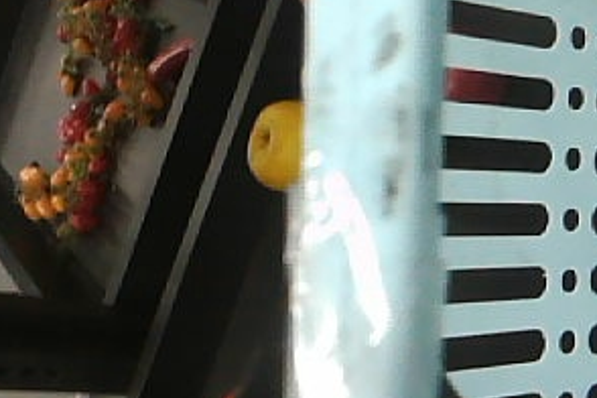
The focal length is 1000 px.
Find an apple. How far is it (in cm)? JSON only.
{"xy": [277, 128], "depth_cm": 88.2}
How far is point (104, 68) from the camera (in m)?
1.29
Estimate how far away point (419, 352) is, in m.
0.08
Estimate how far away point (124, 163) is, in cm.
123.8
